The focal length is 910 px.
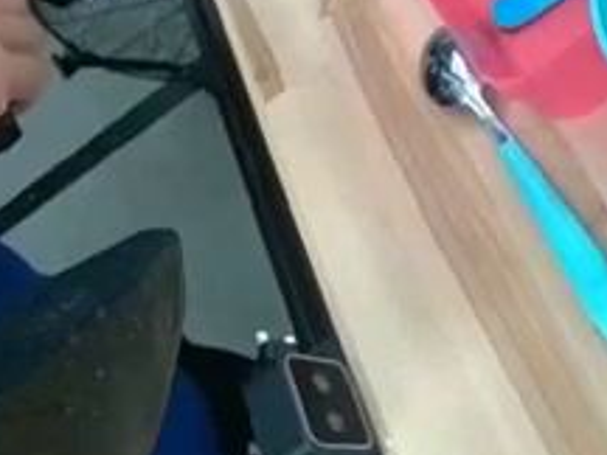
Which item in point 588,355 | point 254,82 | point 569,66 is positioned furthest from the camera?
point 254,82

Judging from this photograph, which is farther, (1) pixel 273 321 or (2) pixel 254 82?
(2) pixel 254 82

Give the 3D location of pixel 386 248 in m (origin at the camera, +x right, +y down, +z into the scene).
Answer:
(0.041, 0.009, 0.443)

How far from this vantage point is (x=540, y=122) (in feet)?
1.353

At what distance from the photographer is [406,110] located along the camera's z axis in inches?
18.06

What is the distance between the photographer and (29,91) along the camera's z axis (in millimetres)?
397

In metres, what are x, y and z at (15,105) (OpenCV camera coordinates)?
(-0.119, -0.052, 0.397)

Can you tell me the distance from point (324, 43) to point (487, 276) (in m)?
0.173

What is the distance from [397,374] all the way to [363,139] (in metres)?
0.122

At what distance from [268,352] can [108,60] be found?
1266mm

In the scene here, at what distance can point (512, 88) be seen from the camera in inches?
16.23

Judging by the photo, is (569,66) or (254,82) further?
(254,82)

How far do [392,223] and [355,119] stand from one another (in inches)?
2.55

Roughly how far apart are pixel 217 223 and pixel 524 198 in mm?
1296

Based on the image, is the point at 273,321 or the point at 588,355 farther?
the point at 273,321

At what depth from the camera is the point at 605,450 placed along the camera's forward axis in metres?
0.358

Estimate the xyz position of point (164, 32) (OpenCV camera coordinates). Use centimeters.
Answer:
(-23.2, -33.4, 157.1)

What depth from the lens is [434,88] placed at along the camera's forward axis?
1.461 ft

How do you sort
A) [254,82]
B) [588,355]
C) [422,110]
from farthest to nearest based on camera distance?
[254,82] → [422,110] → [588,355]

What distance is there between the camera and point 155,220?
176.6 cm

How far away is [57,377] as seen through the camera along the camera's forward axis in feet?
0.268

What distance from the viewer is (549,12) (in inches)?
16.75

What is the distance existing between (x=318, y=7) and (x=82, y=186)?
147.2 cm
